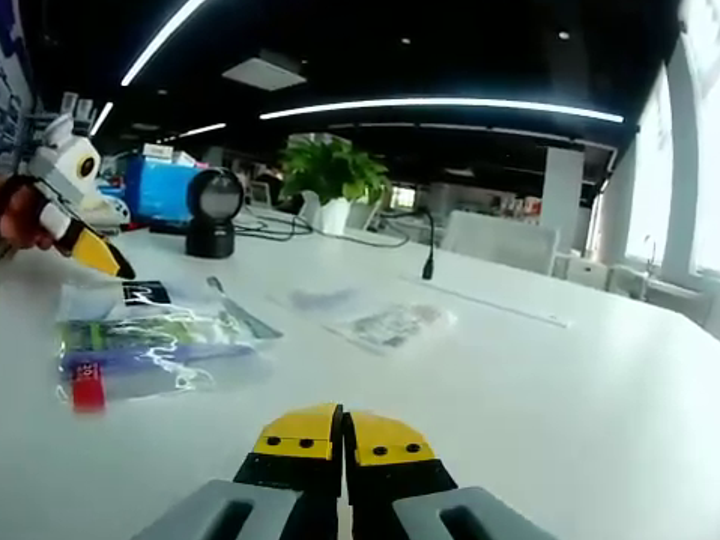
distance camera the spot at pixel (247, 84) Around 399.0 cm.
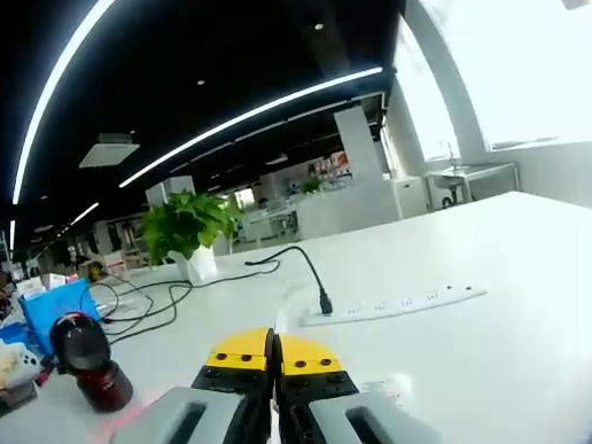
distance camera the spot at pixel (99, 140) Around 262.5 cm.
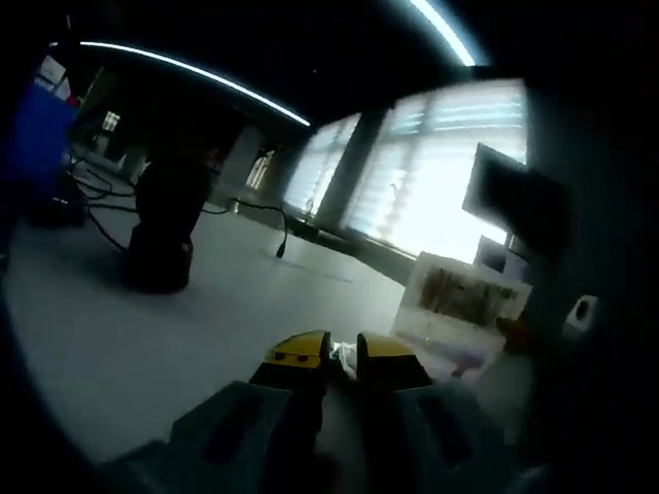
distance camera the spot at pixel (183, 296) Around 18.8 cm.
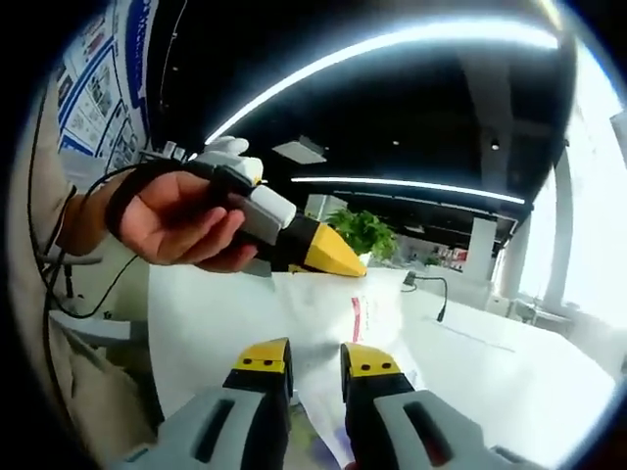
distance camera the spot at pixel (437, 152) Around 284.6 cm.
